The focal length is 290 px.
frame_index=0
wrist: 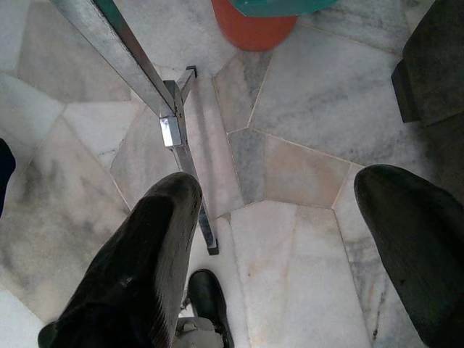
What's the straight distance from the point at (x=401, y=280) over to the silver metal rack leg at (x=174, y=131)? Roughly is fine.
29 centimeters

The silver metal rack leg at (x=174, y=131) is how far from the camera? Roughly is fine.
34 centimeters

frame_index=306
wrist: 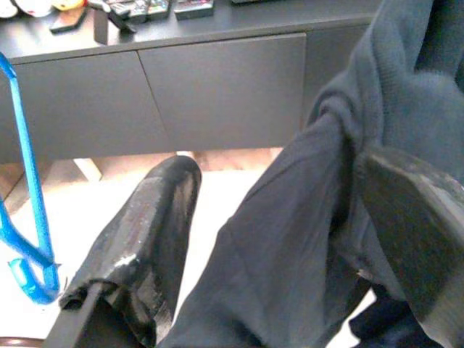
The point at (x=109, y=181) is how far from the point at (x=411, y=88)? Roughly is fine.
118 centimeters

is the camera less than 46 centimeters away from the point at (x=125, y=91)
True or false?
false

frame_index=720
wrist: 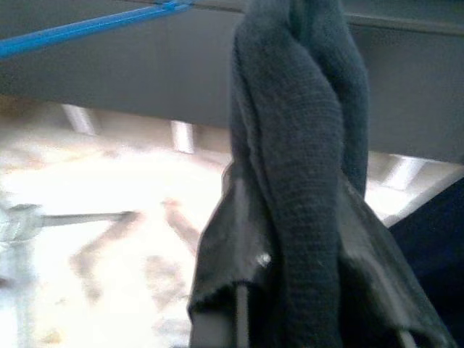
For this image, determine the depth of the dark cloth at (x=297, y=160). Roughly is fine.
6 centimeters

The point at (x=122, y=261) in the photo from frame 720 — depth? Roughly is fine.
81 centimeters

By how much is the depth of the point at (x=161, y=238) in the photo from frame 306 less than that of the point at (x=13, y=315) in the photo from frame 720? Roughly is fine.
64 centimeters

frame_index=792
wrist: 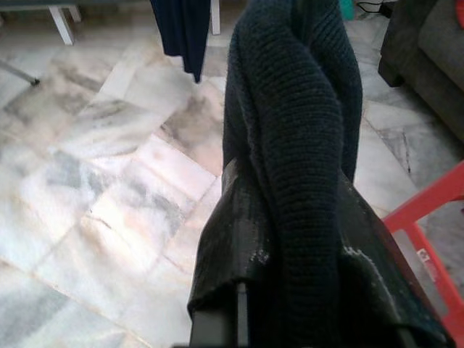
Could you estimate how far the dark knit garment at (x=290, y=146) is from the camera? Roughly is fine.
6 centimeters

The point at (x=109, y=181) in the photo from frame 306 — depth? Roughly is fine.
115 centimeters

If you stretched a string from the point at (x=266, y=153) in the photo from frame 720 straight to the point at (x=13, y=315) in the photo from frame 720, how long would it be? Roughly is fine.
90 centimeters

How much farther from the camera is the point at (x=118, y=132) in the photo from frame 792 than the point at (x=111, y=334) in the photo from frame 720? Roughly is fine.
39 centimeters

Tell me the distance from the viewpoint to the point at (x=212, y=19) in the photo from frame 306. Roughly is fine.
67 centimeters

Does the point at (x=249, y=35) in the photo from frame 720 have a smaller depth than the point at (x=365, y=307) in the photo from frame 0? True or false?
true

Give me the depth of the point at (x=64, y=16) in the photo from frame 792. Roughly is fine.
136 centimeters

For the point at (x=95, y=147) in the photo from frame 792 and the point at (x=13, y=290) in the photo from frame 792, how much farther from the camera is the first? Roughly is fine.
29 centimeters

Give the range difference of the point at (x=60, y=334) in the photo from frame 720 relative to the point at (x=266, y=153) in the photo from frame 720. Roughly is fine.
62 centimeters

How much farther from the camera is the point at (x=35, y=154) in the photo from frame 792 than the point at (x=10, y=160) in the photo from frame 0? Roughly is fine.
41 centimeters

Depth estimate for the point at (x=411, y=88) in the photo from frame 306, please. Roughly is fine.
10 centimeters

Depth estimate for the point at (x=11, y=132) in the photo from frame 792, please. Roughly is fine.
107 centimeters

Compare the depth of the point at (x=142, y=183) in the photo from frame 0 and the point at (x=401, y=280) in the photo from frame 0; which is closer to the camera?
the point at (x=401, y=280) in the photo from frame 0

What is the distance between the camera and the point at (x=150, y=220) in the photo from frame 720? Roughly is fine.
90 centimeters

